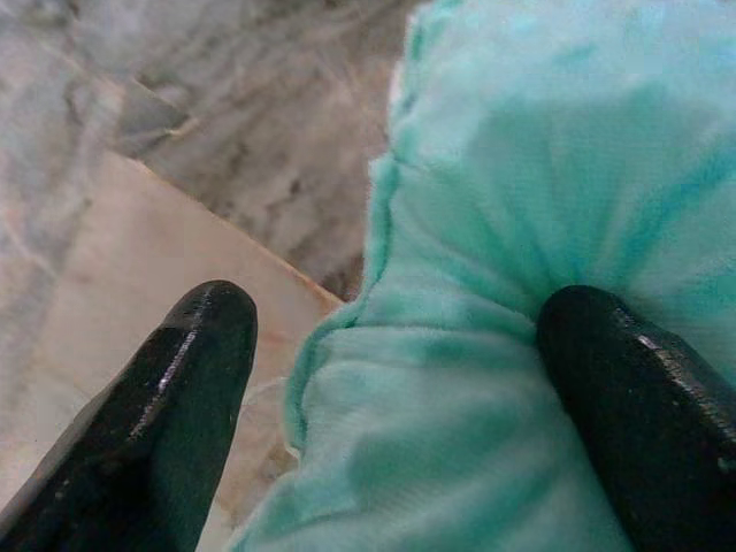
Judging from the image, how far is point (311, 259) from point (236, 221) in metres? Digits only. 0.099
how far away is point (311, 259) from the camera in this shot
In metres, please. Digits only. 0.538
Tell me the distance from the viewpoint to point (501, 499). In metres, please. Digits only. 0.074
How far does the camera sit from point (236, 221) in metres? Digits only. 0.545
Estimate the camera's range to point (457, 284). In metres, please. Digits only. 0.101
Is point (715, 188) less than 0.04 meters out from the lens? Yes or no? No
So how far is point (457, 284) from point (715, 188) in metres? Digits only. 0.050
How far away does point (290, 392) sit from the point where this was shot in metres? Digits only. 0.100
